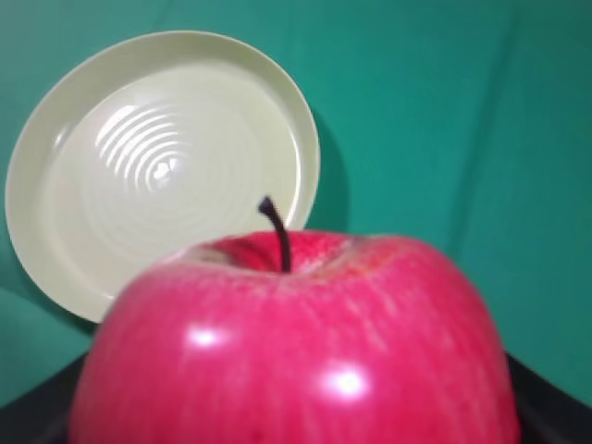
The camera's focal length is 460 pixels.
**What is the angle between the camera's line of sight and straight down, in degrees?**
20

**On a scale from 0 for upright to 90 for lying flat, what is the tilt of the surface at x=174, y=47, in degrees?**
39

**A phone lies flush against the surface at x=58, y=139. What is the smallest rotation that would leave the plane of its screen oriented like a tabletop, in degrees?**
45

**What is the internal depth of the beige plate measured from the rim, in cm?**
1.8

